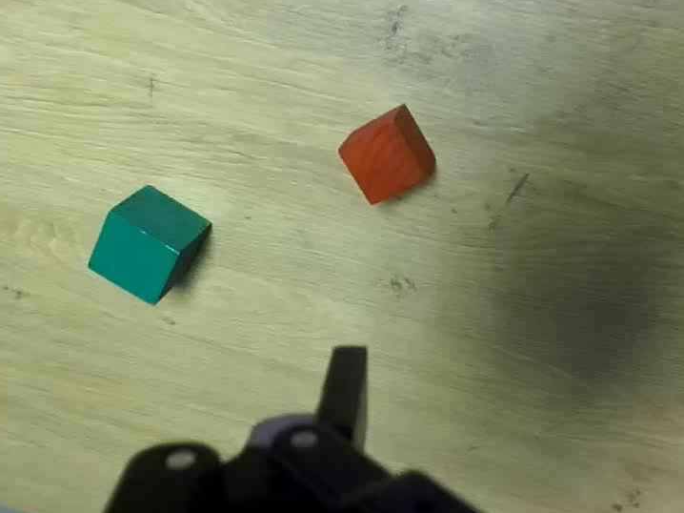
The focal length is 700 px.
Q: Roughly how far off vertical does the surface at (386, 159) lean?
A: 83°.
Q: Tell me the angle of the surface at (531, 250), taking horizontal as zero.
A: 0°.
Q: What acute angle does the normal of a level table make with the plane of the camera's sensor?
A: 60°.
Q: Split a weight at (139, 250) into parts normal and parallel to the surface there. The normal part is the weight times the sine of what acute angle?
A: 88°.
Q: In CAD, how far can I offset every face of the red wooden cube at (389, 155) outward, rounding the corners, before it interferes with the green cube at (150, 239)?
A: 12.0 cm.
